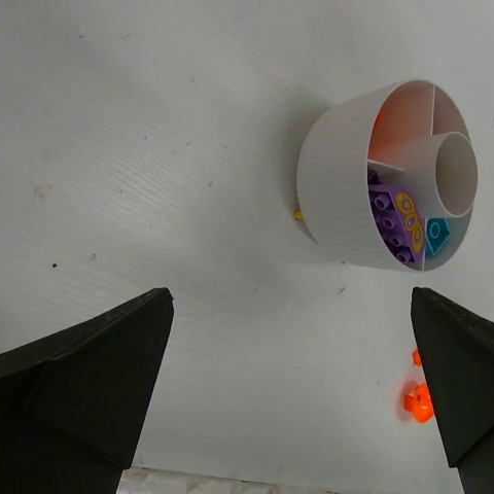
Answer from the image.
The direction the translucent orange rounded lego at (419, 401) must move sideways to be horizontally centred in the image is left.
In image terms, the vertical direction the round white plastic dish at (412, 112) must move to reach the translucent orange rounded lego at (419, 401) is down.
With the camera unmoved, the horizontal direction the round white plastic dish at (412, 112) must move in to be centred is left.
